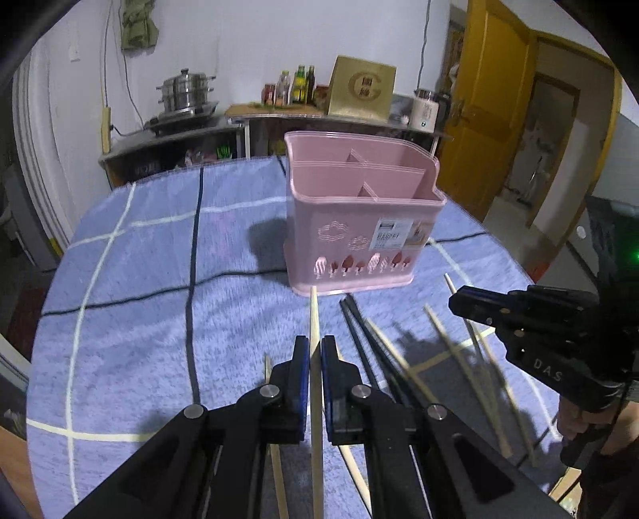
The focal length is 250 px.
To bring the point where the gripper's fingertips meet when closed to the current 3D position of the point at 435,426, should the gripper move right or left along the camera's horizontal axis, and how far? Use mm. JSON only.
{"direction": "right", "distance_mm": 35}

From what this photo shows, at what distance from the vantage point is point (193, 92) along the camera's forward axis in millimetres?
797

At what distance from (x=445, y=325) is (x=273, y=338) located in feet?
0.59

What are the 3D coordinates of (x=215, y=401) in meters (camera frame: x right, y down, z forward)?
(-0.081, 0.098, 0.169)

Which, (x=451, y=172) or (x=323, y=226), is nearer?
(x=323, y=226)

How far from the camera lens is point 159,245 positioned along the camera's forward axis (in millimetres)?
283

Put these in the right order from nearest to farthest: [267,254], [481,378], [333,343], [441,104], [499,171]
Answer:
[333,343]
[481,378]
[267,254]
[441,104]
[499,171]

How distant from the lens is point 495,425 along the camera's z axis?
160 millimetres

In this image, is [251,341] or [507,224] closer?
[251,341]

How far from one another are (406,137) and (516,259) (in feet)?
4.52

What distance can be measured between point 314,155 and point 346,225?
0.10 meters

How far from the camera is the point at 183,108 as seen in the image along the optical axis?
0.82m

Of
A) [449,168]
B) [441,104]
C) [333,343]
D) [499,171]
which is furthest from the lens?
[499,171]

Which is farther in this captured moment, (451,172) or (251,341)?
(451,172)

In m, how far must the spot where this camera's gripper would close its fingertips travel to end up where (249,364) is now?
0.09

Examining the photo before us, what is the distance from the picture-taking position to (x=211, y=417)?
6.7 cm

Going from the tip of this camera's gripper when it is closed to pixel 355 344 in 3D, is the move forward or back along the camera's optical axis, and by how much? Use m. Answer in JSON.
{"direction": "forward", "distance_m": 0.088}

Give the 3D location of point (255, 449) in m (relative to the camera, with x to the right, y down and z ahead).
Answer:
(-0.017, 0.047, 0.055)

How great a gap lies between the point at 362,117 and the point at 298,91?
0.47 metres

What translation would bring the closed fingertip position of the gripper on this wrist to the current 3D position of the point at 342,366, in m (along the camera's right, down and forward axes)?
(0.011, 0.000, -0.036)

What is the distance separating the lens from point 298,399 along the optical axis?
3.02 inches

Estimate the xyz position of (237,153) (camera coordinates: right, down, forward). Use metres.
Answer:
(-0.365, -0.577, 0.975)

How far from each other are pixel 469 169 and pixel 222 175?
5.441 ft

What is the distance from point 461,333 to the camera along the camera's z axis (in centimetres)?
23.3

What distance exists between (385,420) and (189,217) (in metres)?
0.37

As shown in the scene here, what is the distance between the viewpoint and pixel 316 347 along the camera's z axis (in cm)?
12.1

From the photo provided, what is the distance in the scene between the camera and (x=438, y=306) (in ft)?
0.84
